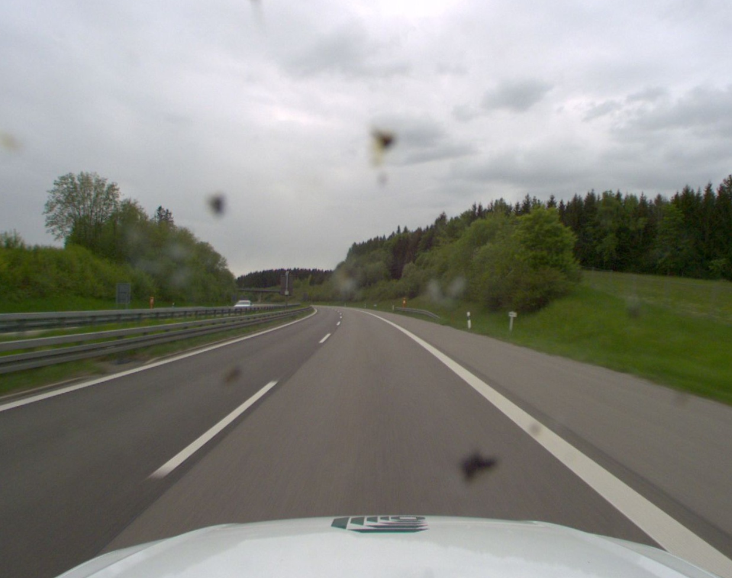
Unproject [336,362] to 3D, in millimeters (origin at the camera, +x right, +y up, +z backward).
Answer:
(-754, -1889, -14863)

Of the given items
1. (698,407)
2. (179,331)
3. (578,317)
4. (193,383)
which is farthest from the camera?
(578,317)

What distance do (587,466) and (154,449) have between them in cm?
438

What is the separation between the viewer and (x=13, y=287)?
52393mm

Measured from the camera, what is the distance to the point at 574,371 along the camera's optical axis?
1185cm

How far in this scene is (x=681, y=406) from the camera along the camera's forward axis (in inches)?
309

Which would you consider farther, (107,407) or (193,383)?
(193,383)

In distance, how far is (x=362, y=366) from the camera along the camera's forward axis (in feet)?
45.0

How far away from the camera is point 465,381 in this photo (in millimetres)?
10700

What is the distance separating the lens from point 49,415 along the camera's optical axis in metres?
8.35

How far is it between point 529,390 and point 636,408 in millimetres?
2038

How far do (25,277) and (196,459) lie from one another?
61.8 meters

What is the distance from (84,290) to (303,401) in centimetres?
6620

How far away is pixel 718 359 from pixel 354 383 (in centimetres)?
923

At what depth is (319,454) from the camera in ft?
19.0

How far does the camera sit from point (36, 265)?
61613 mm

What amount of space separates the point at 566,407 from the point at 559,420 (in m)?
0.92

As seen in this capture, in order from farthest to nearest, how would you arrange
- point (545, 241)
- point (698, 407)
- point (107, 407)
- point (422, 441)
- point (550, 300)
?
1. point (545, 241)
2. point (550, 300)
3. point (107, 407)
4. point (698, 407)
5. point (422, 441)

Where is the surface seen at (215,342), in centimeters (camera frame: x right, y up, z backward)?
(-608, -214, -2330)

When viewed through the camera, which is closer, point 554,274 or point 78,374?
point 78,374

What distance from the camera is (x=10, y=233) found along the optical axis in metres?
59.1

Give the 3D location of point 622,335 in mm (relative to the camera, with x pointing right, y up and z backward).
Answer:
(9035, -1619, -20093)

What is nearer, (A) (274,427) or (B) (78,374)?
(A) (274,427)
